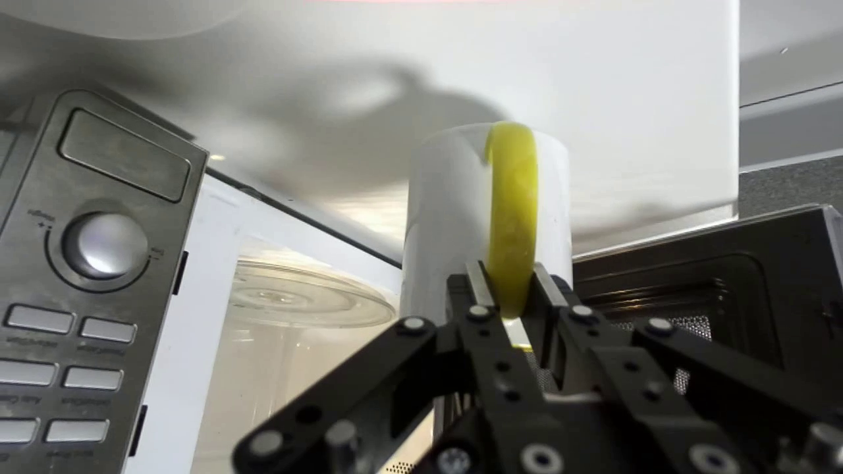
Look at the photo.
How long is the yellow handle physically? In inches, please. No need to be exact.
3 inches
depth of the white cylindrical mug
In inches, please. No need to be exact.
7 inches
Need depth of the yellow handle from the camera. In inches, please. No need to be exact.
6 inches
